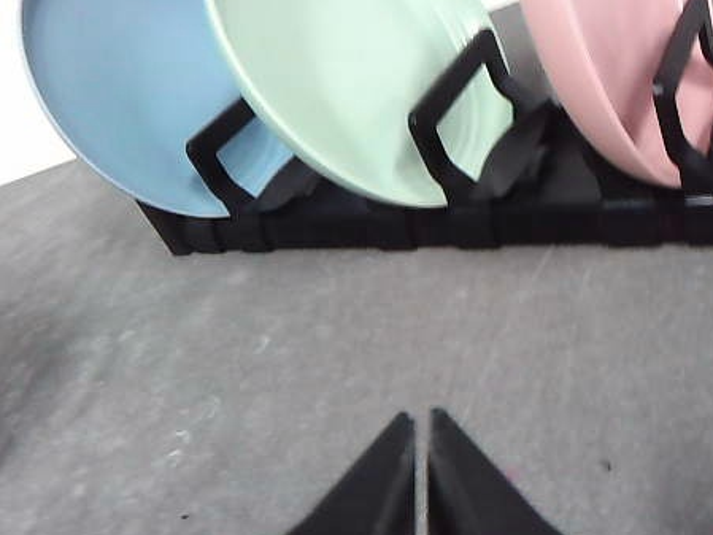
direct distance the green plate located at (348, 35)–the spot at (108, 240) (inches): 11
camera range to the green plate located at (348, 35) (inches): 16
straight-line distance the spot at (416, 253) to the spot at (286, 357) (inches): 4
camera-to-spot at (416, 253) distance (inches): 16
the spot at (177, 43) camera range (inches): 20
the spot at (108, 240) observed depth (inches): 23
